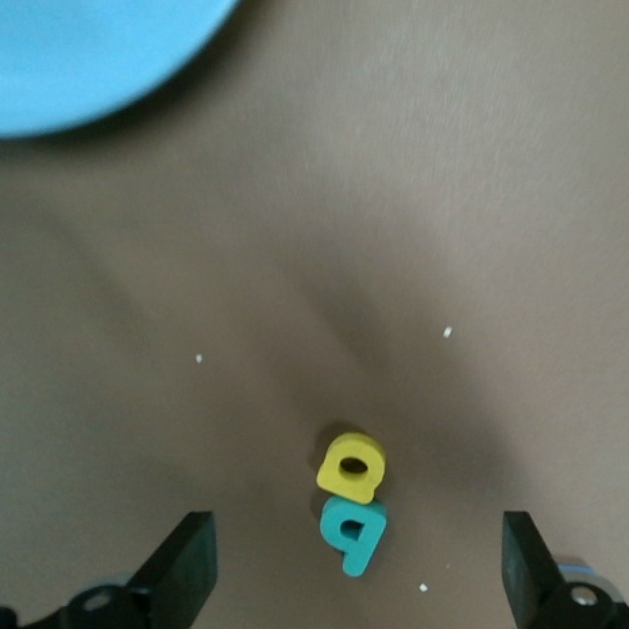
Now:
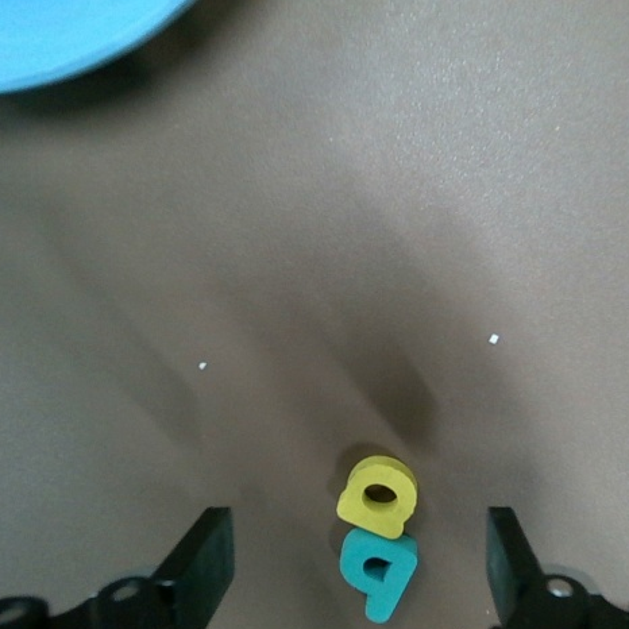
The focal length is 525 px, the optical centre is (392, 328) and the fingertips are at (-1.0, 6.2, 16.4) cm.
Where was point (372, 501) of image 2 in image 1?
[347, 471]
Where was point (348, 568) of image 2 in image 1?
[327, 531]
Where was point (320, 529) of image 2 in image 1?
[302, 497]
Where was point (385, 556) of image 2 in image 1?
[358, 519]
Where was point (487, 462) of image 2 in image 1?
[445, 437]
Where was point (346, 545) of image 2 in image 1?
[325, 511]
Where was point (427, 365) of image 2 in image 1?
[392, 355]
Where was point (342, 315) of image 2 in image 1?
[319, 312]
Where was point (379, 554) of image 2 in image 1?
[354, 517]
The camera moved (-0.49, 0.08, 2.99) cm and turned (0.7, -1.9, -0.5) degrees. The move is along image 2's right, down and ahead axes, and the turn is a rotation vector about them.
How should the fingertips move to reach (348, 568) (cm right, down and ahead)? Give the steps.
Match in image 1: (327, 531)
Lens distortion: small
With the camera's turn undone = (327, 531) rotated by (-0.7, 1.9, 0.5) degrees = (343, 537)
Disparity in y = 537 − 568 = -31 px
Pixels from centre = 537 − 328 = 209 px
Depth = (focal length × move down − pixels from centre × move ahead) / disparity = (525 × 0.08 − 209 × 2.99) / (-31) = (42 − 624.91) / (-31) = -582.91 / (-31) = 18.8 cm
Right of the camera = (x − centre x) × depth / focal length = (348 − 392) × 18.8 / 525 = -1.6 cm
Down from the camera = (y − centre y) × depth / focal length = (568 − 328) × 18.8 / 525 = 8.6 cm
Offset = (right, down, depth) − fingertips = (-1.6, 8.6, 18.8) − (-1.0, 6.2, 16.4) = (-0.6, 2.4, 2.4) cm
Between the fingers? no
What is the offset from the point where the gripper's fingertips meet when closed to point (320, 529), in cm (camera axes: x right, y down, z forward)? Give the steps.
Match in image 1: (302, 497)
Lens distortion: small
With the camera's turn undone = (302, 497) rotated by (-0.7, 1.9, 0.5) degrees = (318, 502)
Disparity in y = 502 − 529 = -27 px
Pixels from centre = 502 − 328 = 174 px
Depth = (focal length × move down − pixels from centre × move ahead) / disparity = (525 × 0.08 − 174 × 2.99) / (-27) = (42 − 520.26) / (-27) = -478.26 / (-27) = 17.7 cm
Right of the camera = (x − centre x) × depth / focal length = (320 − 392) × 17.7 / 525 = -2.4 cm
Down from the camera = (y − centre y) × depth / focal length = (529 − 328) × 17.7 / 525 = 6.8 cm
Offset = (right, down, depth) − fingertips = (-2.4, 6.8, 17.7) − (-1.0, 6.2, 16.4) = (-1.4, 0.6, 1.3) cm
Between the fingers? maybe
